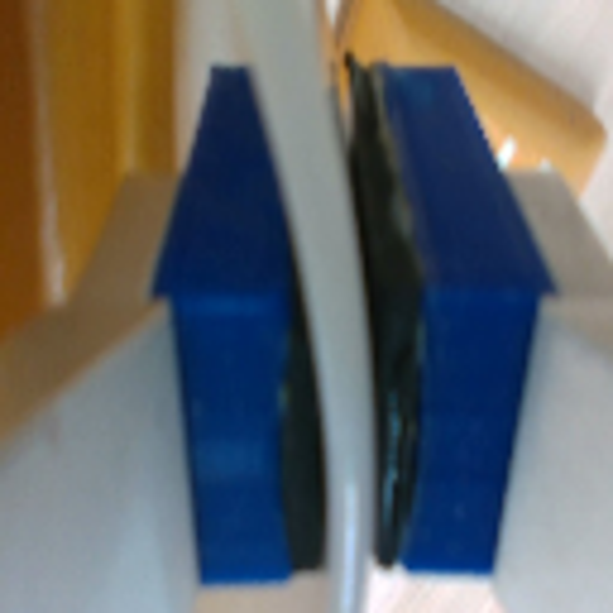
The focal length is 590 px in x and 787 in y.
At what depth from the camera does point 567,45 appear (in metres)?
0.213

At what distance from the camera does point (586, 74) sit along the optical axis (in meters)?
0.216

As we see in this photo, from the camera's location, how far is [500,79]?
0.206 meters

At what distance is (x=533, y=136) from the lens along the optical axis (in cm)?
20.7
